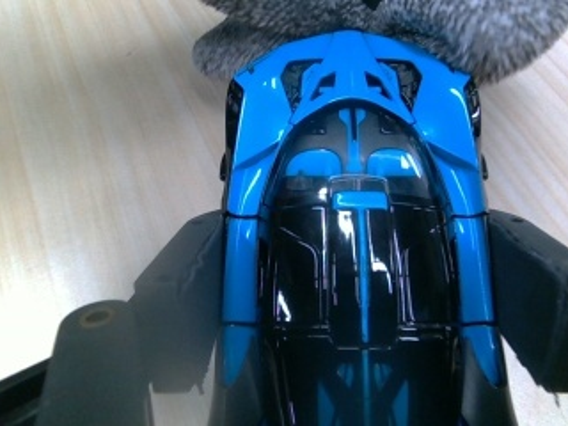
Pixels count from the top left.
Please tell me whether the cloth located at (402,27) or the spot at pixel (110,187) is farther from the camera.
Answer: spot at pixel (110,187)
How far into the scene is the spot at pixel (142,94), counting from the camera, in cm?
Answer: 20.3
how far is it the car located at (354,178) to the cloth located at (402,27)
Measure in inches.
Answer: 1.9
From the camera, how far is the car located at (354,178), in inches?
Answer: 3.2
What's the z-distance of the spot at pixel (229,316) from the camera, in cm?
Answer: 8.0
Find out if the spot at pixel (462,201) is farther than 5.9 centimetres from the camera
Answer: Yep
